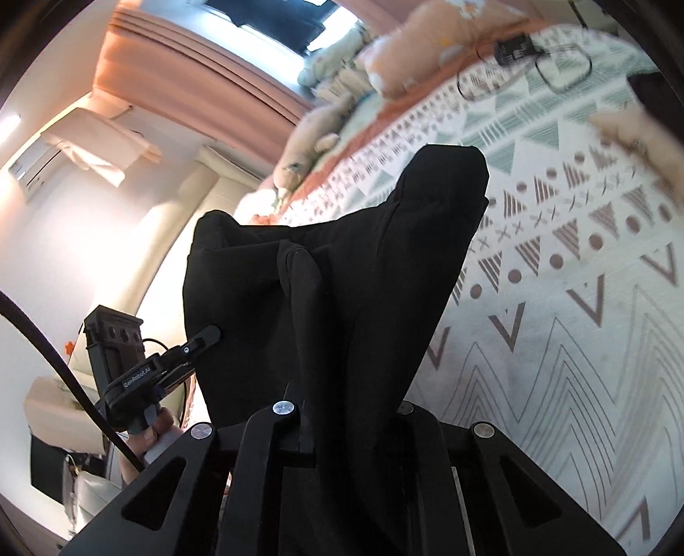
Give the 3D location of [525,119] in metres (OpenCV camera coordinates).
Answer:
(0.228, -0.202, 0.246)

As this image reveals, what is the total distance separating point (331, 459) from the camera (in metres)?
0.073

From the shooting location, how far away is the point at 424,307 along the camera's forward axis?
83 mm

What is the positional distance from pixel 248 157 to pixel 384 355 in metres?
1.796

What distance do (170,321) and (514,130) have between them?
1518 mm

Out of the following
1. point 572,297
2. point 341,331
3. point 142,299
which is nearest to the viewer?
point 341,331

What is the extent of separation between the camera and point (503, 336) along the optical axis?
0.560 ft

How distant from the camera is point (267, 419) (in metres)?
0.076

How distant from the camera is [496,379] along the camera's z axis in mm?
158

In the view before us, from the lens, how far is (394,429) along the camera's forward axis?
78mm

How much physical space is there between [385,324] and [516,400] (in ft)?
0.421

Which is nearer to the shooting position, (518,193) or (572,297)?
(572,297)

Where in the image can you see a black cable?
[560, 71]

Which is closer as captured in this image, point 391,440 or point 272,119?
point 391,440

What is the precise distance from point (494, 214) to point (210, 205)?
6.021 feet

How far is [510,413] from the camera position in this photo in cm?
13.7

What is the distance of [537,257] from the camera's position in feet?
0.578

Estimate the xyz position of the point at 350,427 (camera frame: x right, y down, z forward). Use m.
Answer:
(0.003, 0.047, 0.078)
